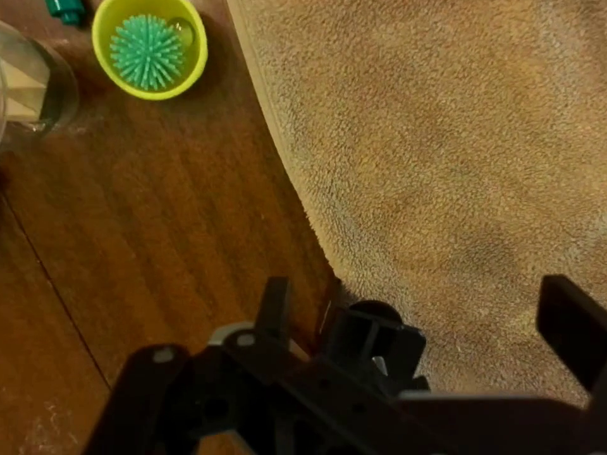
**Question:** Depth-wise, the green spiky ball seen at <147, 54> or the bench seen at <188, 222>: which comes first?
**Answer:** The green spiky ball

**Question:** Depth to the yellow cup seen at <152, 95>, please. (Unit: meters)
**Answer:** 0.256 m

**Question:** Depth of the surface at <573, 212> from the viewer? (Unit: meters)
**Answer:** 0.290 m

**Question:** Find which of the surface at <100, 277> and the surface at <263, 336> lies farther from the camera.
**Answer:** The surface at <100, 277>

**Question:** how far between the bench seen at <188, 222> and the yellow cup seen at <152, 95>
(Unit: meters)
**Answer:** 0.086 m

**Question:** If I drew a straight line from the green spiky ball seen at <147, 54> to the surface at <2, 352>, how long would it be? (Unit: meters)
**Answer:** 0.235 m

